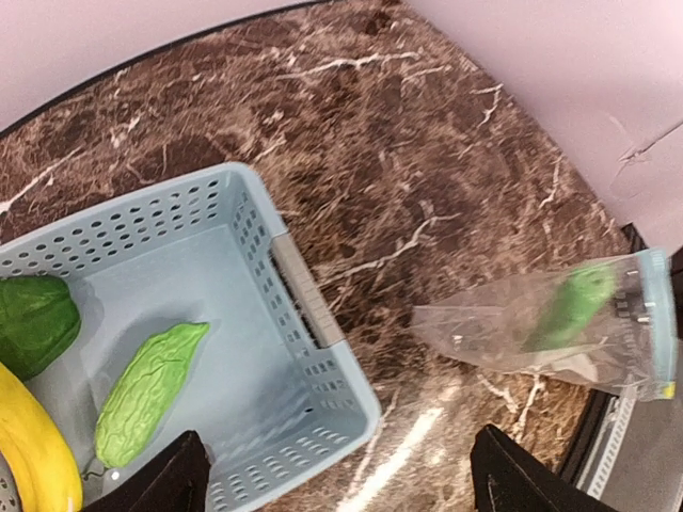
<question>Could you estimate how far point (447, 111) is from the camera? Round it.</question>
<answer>about 0.49 meters</answer>
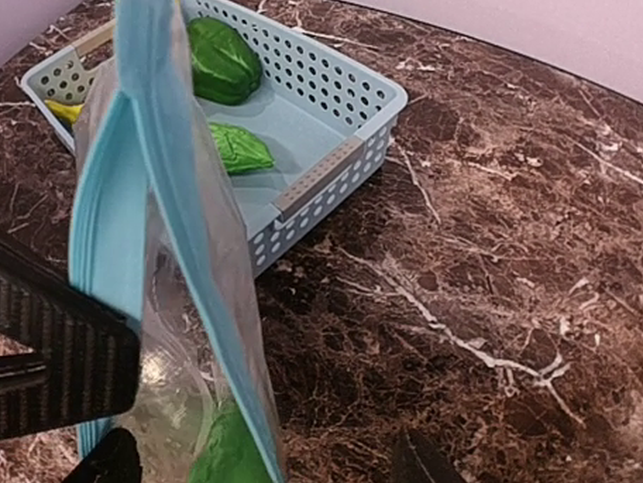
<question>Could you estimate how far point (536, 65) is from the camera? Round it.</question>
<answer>about 0.51 meters</answer>
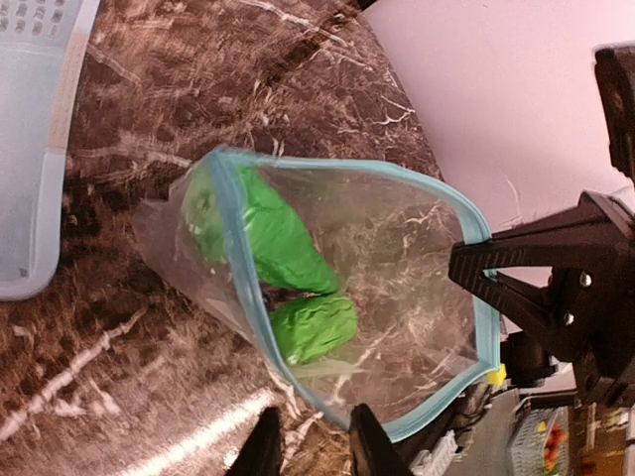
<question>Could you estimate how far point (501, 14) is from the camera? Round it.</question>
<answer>about 0.49 meters</answer>
